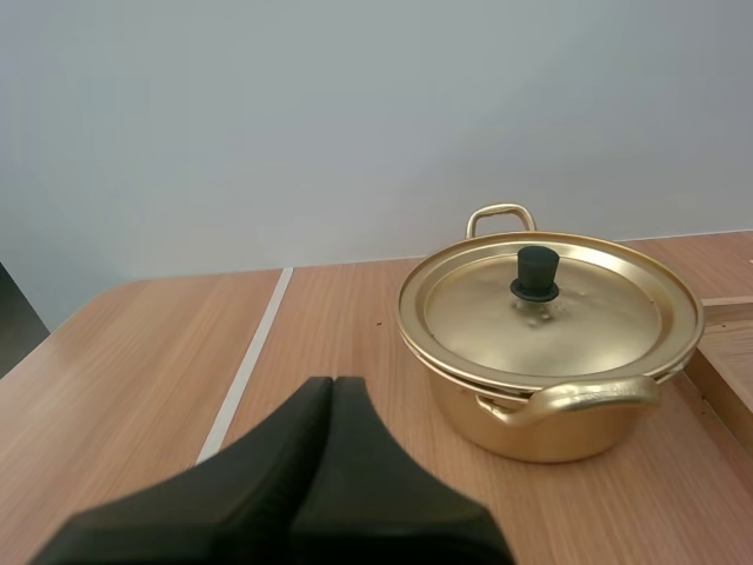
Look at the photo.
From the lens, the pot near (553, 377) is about 21.5 cm away.
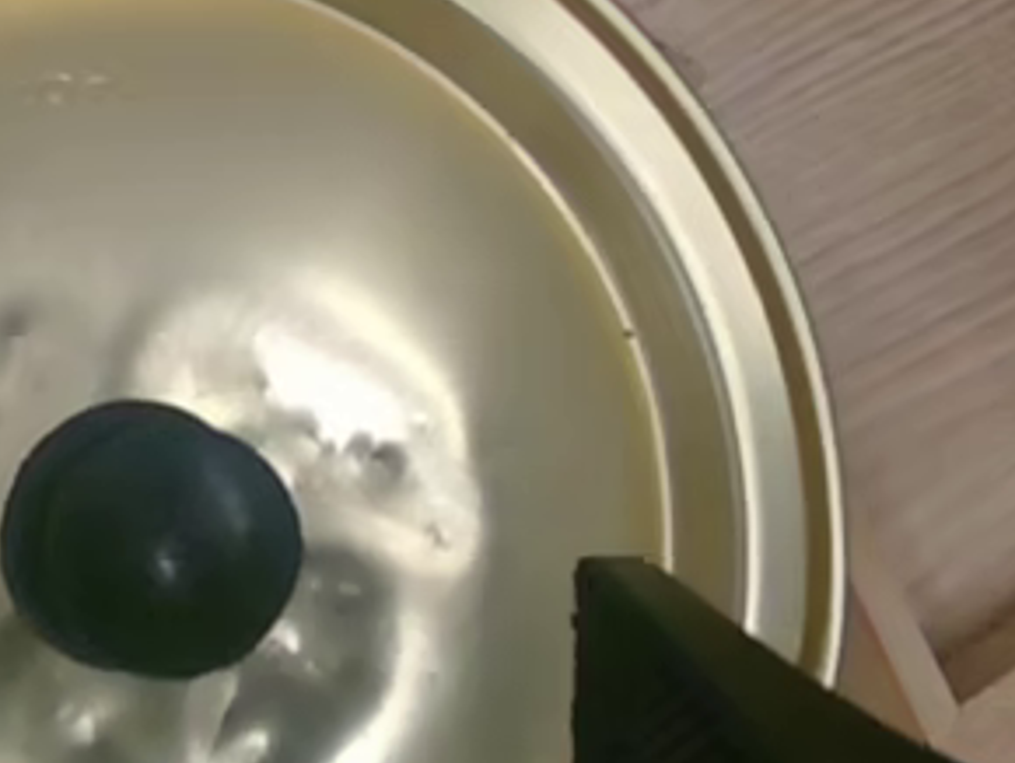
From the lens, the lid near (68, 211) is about 15.5 cm away.
